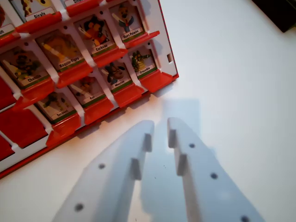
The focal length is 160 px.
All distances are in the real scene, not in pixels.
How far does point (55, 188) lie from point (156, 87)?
0.139 meters

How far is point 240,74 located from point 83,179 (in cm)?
20.8

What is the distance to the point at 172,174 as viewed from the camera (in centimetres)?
16.5

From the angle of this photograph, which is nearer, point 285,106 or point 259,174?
point 259,174

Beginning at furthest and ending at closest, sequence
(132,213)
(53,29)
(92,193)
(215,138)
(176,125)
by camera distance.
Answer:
1. (215,138)
2. (132,213)
3. (53,29)
4. (176,125)
5. (92,193)

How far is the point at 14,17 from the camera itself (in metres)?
0.112

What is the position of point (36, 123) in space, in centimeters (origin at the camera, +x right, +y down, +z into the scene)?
(-10.1, 1.5, 14.3)

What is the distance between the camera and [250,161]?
0.172m

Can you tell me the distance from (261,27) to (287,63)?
60 millimetres

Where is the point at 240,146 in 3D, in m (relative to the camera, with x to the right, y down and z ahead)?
(0.099, 0.044, 0.176)

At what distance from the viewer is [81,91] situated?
0.510 ft

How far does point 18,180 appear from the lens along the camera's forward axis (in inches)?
6.12

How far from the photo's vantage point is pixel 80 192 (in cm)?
5.5

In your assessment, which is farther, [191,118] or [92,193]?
[191,118]

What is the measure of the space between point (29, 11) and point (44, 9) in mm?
10

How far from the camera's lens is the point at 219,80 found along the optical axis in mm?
198

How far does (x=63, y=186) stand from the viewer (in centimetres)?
15.7
